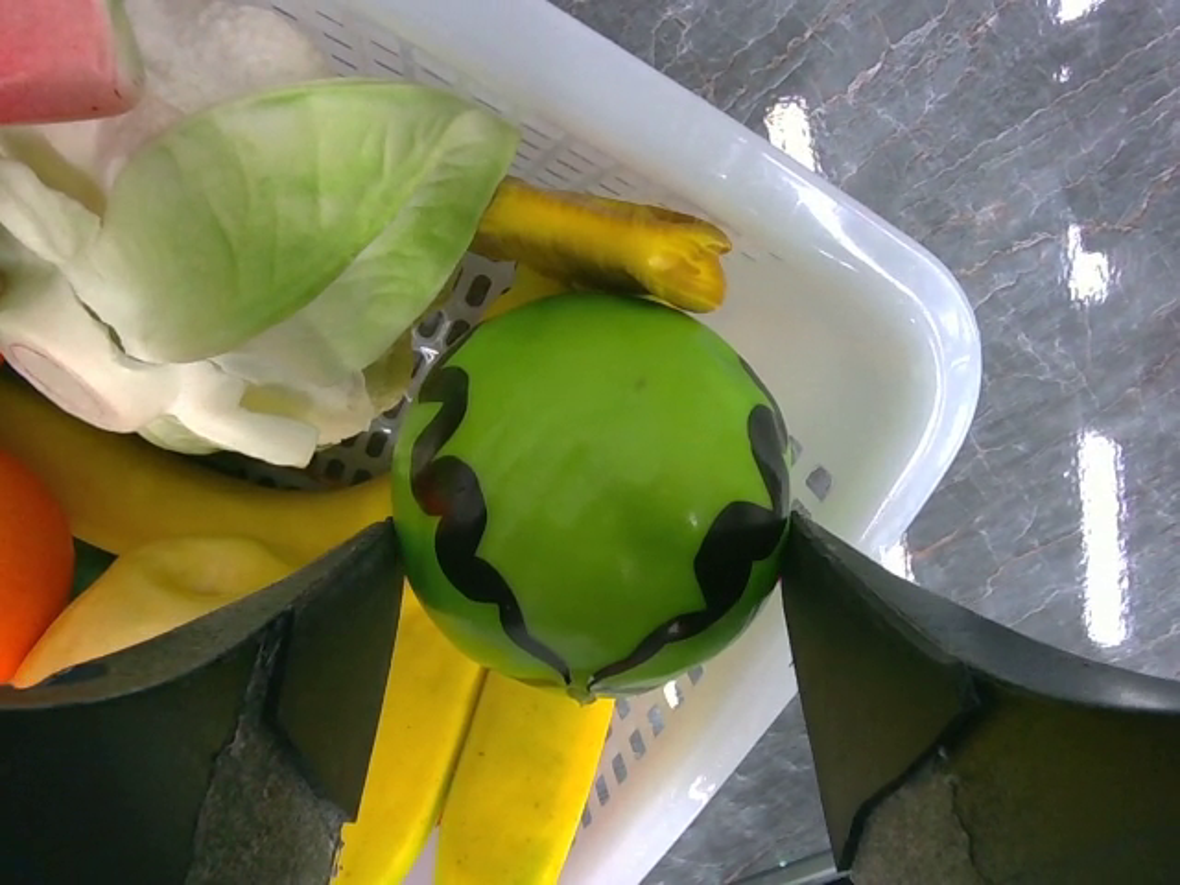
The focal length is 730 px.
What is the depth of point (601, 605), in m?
0.12
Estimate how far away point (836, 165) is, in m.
0.23
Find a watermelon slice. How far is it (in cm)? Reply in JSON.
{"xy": [70, 65], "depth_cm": 9.1}
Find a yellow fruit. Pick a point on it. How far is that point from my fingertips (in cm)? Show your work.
Where the fingertips would meet: at (592, 535), depth: about 14.9 cm
Yellow fruit: at (526, 769), depth: about 16.9 cm
Forward = object depth - fingertip depth = 16.9 - 14.9 = 2.0 cm
Right of the fingertips: about -1.6 cm
Down from the fingertips: about 5.8 cm
Straight-line distance = sqrt(forward^2 + right^2 + down^2) = sqrt(2.0^2 + (-1.6)^2 + 5.8^2) = 6.3 cm
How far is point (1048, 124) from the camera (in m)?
0.23
